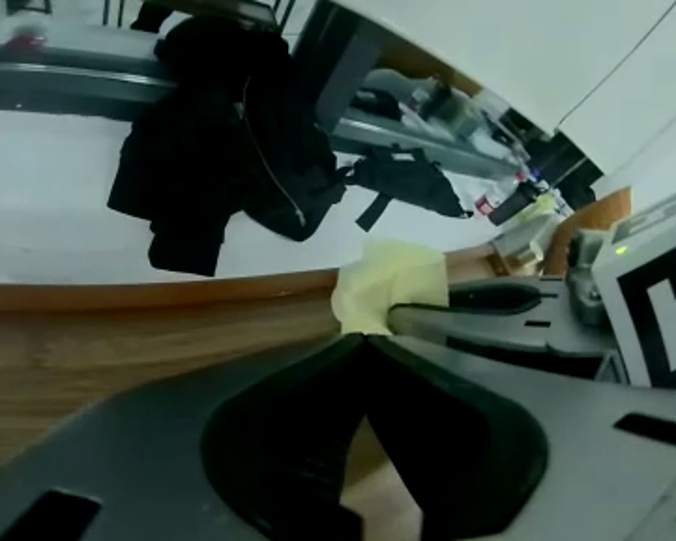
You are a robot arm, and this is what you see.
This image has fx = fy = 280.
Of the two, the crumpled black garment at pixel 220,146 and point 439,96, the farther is point 439,96.
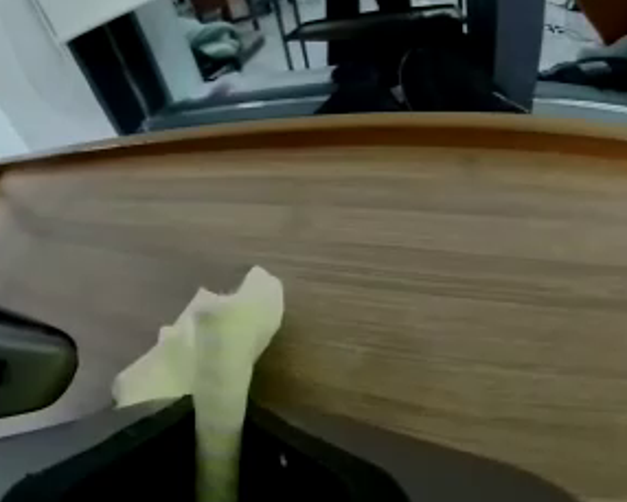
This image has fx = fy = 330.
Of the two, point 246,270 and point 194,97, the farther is point 194,97.
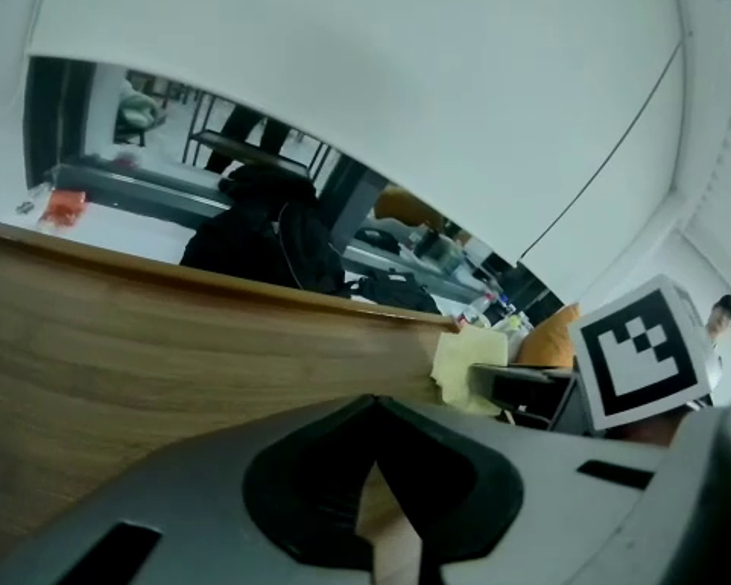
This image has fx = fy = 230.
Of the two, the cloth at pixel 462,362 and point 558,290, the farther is point 558,290.
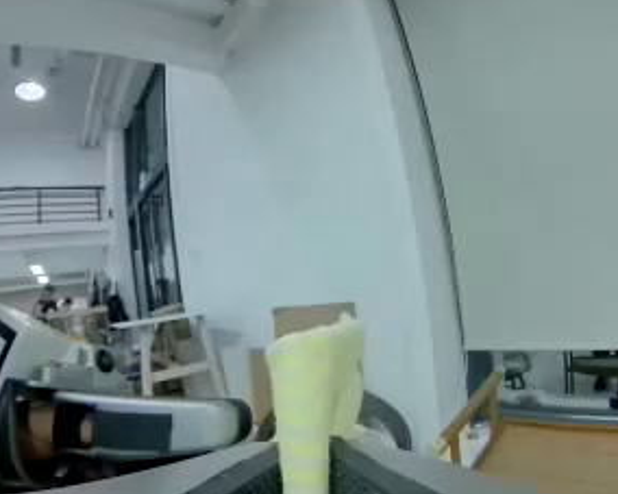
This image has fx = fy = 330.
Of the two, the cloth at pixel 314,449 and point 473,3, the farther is point 473,3.
